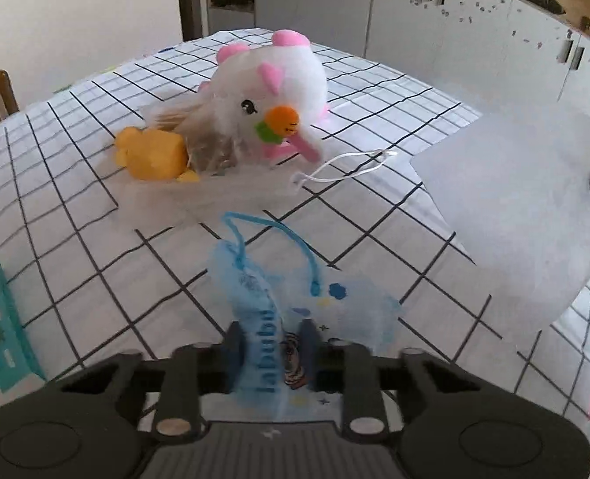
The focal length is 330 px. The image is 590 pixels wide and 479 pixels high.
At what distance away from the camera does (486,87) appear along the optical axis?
4.972ft

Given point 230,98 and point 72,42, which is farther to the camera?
point 72,42

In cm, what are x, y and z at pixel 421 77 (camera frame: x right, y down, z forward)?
(79.3, -100.4, 176.4)

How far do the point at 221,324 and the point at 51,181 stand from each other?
22.5cm

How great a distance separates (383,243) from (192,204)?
13.3 cm

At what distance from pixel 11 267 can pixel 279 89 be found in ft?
0.80

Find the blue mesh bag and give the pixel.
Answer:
(274, 292)

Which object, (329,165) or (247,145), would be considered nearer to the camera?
(247,145)

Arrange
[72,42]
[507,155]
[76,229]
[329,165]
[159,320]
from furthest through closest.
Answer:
[72,42] → [329,165] → [76,229] → [159,320] → [507,155]

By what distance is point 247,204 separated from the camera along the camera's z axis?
0.760 feet

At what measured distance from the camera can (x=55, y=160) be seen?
265 mm

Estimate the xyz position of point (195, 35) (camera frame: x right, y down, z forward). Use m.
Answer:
(-0.917, -1.984, 2.639)

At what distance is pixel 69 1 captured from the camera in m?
0.69

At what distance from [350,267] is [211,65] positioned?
37.8 centimetres

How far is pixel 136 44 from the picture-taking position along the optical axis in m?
1.00

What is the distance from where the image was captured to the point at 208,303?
17.9 centimetres

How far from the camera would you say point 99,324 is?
0.16m

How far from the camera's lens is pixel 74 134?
29.7 centimetres
